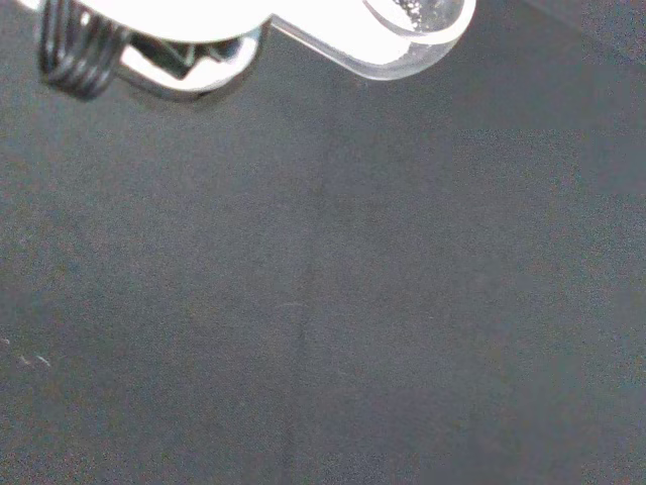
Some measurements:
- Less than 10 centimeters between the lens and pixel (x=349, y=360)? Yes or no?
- No
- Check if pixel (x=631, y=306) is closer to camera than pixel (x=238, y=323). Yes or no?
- No
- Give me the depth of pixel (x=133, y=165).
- 27.7 centimeters
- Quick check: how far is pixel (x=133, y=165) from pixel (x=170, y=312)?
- 7.1 centimeters
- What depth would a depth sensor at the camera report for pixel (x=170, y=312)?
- 25.4 centimeters
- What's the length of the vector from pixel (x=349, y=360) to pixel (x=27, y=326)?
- 13.3 centimeters
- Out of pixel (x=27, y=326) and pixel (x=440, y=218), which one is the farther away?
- Pixel (x=440, y=218)
